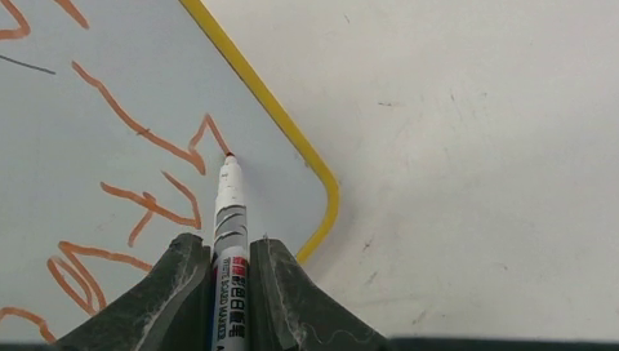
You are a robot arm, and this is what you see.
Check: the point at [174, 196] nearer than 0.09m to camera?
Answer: no
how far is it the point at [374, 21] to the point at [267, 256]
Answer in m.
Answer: approximately 0.218m
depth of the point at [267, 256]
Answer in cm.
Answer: approximately 12.1cm
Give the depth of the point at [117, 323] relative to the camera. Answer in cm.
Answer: approximately 8.2cm
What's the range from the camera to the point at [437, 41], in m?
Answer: approximately 0.297m
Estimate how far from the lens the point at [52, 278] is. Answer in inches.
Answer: approximately 6.8in
